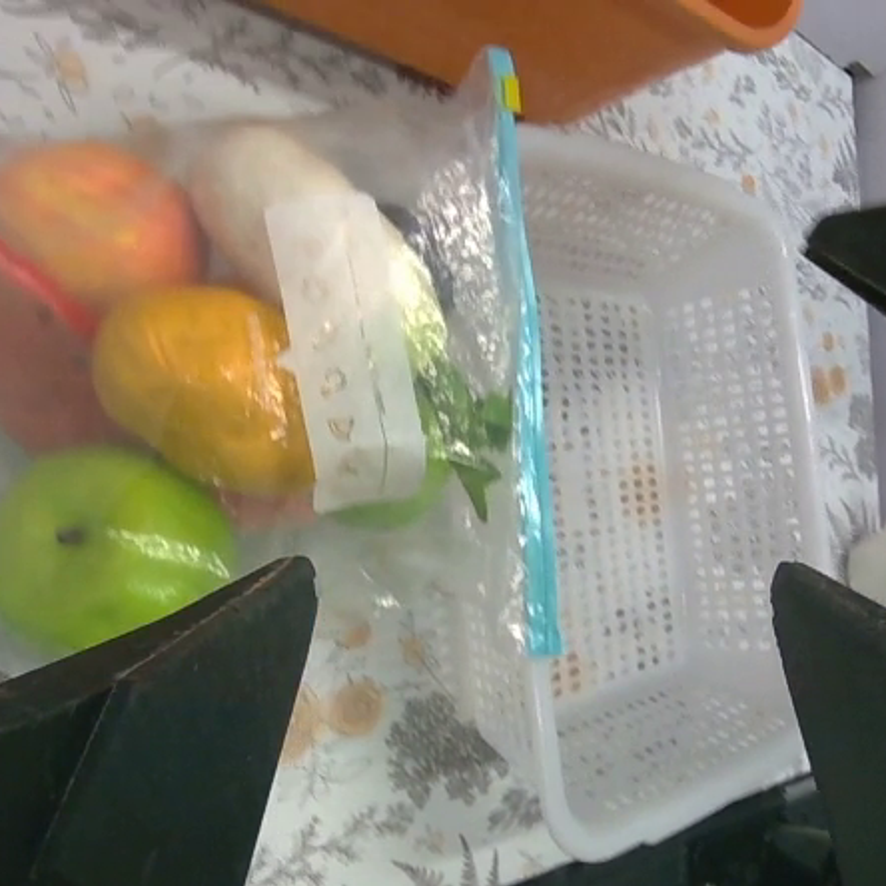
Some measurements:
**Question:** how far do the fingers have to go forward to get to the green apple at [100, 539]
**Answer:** 2.5 inches more.

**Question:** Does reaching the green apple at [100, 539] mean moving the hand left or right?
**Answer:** Left, as far as I can tell.

